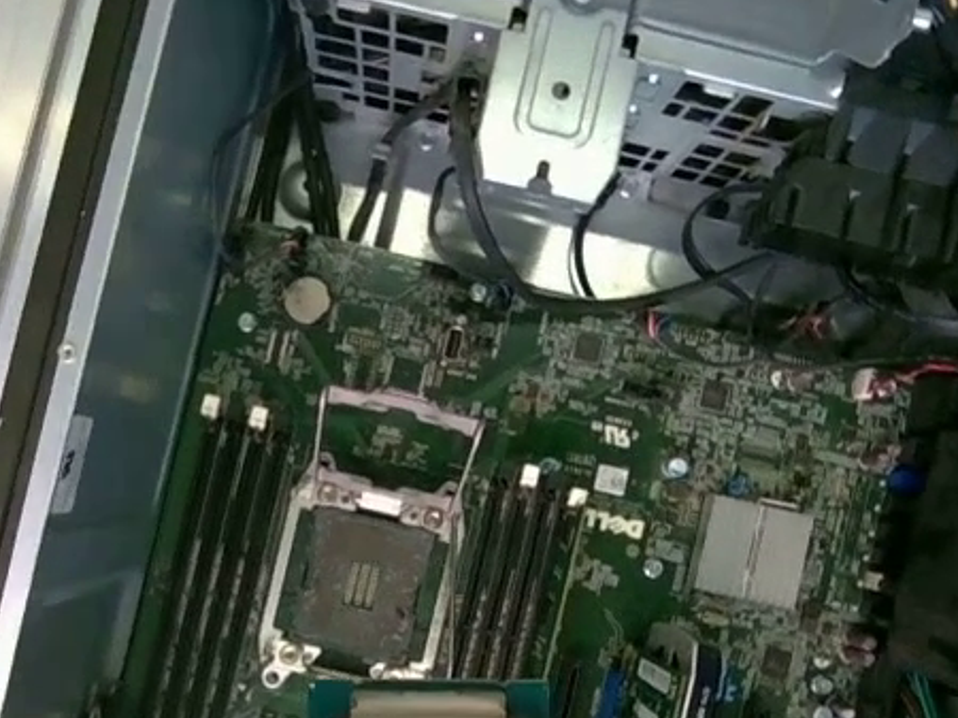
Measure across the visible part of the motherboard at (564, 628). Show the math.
True span ~ 30.8 cm
Edges: (154, 548), (857, 685)
Apparent span = sqrt((857 - 154)**2 + (685 - 548)**2) = 716 px
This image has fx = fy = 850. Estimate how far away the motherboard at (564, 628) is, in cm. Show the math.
Depth = focal length * true span / apparent span = 850 * 30.8 / 716 = 36.6 cm
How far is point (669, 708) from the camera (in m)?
0.296
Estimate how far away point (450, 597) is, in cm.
35.9
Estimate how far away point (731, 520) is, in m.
0.356
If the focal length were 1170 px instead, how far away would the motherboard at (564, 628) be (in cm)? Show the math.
Depth = focal length * true span / apparent span = 1170 * 30.8 / 716 = 50.3 cm
